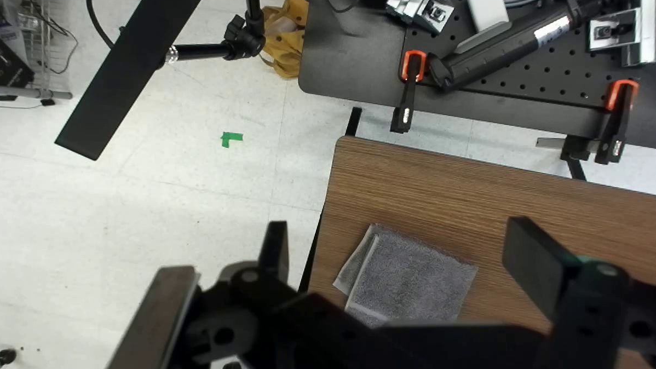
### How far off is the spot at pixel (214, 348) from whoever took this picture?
10.3 cm

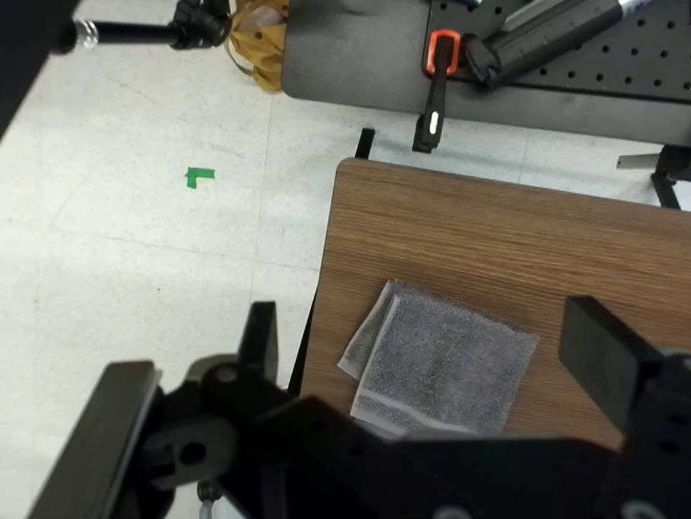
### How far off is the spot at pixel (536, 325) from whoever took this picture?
59.0 cm

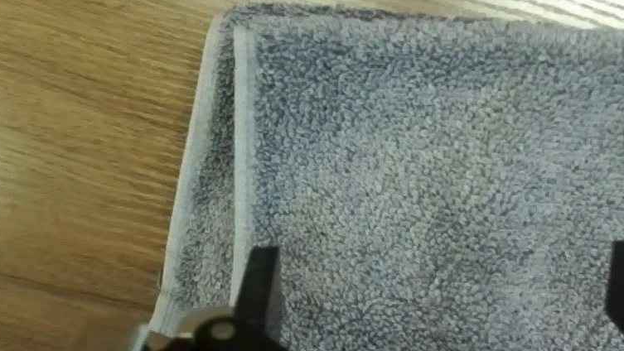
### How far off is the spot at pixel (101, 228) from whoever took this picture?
24.5 cm

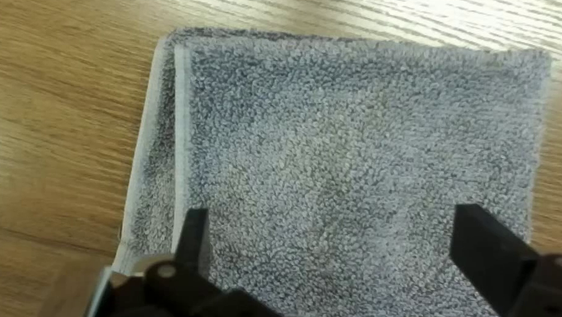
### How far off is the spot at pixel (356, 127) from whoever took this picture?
22.7 cm

